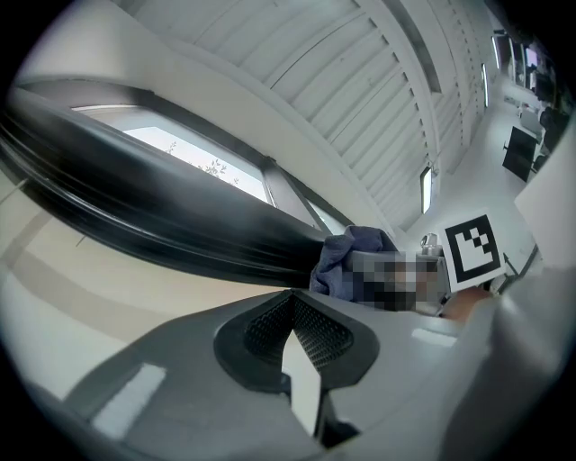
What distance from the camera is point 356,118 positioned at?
1.04 metres

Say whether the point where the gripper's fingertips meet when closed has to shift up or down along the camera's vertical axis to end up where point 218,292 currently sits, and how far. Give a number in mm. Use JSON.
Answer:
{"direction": "down", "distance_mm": 28}

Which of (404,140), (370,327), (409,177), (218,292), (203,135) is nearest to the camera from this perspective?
(370,327)

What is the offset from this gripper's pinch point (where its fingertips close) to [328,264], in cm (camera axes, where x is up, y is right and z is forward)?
(1.0, 3.8, 4.7)

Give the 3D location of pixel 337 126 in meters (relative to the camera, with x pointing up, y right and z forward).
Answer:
(0.969, 0.449, 1.075)

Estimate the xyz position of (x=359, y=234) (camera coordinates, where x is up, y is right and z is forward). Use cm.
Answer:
(-0.9, 10.2, 18.6)

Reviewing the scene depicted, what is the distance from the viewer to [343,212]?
151.8 cm

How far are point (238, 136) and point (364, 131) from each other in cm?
127.5

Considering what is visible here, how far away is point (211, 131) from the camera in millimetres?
652

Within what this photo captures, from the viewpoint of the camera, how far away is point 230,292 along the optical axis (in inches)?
6.41

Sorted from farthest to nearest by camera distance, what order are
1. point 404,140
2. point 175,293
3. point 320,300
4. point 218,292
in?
1. point 404,140
2. point 218,292
3. point 175,293
4. point 320,300

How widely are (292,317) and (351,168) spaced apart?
5.485ft

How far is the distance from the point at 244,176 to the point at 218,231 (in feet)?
2.50

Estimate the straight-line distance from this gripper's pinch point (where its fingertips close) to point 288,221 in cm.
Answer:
7.9

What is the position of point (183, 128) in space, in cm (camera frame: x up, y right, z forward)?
(57.7, -61.4, 55.3)

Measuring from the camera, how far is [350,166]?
138.7 cm

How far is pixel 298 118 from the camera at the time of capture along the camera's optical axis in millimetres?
862

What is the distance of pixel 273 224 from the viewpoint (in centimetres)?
14.3

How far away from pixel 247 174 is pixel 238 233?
2.637 ft

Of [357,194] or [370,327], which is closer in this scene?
[370,327]

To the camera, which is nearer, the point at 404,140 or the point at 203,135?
the point at 203,135

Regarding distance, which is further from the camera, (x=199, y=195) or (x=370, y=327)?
(x=199, y=195)

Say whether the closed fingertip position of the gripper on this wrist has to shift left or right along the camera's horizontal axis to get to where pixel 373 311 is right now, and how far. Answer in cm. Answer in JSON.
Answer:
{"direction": "right", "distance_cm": 4.2}

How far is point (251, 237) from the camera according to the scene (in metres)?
0.13

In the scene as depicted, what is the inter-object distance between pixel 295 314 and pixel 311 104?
4.572ft

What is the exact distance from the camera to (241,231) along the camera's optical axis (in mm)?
125

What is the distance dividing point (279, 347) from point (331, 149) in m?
1.34
